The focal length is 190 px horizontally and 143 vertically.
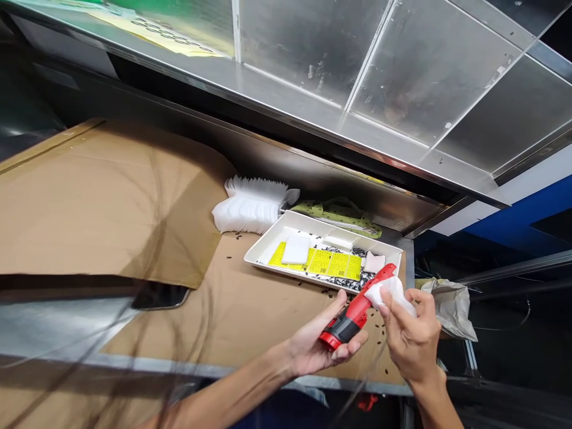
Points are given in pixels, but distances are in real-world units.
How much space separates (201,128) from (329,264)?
59.4cm

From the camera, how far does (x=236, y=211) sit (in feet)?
1.86

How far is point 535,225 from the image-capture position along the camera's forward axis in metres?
0.40

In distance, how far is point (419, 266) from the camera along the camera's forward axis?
4.066ft

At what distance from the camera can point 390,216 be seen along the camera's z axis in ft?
2.14

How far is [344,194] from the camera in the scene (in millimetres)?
662

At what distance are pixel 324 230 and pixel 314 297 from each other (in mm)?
249

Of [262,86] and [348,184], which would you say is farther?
[348,184]

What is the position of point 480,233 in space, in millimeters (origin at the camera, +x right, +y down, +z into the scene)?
(729, 106, 543)

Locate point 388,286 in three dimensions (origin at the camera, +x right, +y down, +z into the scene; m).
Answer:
(0.133, 0.134, 0.239)

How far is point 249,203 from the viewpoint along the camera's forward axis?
0.59 m

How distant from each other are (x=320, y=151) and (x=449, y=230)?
0.59m

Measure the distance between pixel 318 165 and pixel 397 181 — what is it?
0.24m

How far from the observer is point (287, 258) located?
22.25 inches

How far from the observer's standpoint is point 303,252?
0.57 metres

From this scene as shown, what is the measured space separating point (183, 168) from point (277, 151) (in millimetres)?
214

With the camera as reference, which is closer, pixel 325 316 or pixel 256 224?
pixel 325 316

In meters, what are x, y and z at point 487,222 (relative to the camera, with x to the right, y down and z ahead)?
(0.672, 0.038, 0.475)

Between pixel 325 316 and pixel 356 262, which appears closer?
pixel 325 316

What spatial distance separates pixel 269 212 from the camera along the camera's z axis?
0.58 metres

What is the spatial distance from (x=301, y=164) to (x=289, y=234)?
0.888 feet
